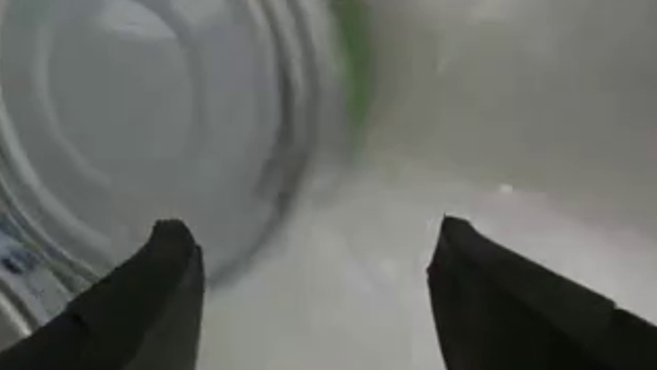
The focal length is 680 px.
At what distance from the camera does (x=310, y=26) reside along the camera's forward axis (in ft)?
0.396

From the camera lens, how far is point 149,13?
4.92 inches

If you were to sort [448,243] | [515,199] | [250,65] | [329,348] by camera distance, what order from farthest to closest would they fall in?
[329,348] > [515,199] > [250,65] > [448,243]

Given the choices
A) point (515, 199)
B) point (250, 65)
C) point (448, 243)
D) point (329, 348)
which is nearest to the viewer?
point (448, 243)

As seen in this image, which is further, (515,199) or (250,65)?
(515,199)

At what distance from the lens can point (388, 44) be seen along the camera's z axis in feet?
0.464

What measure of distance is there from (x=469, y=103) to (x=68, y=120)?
0.275ft

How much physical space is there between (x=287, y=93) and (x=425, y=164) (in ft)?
0.129

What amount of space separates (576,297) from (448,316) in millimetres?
23

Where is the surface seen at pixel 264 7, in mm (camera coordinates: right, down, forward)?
(-11, -31, 117)

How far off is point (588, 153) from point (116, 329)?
3.86 inches

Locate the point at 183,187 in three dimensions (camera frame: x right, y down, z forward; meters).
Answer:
(-0.029, 0.000, 0.134)

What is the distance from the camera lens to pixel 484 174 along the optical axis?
142 mm

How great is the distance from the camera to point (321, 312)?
165 mm

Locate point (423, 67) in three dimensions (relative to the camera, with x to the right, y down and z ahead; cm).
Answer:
(1.9, -2.4, 14.0)

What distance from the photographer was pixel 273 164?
0.125 m

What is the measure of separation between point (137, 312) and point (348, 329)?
9.6cm

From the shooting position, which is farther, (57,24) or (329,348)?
(329,348)

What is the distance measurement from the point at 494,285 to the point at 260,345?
3.95 inches

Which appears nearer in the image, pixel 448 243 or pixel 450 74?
pixel 448 243

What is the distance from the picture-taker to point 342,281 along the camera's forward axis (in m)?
0.160

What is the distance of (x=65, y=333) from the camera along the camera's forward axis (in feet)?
0.221

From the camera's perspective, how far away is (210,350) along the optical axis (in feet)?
0.591
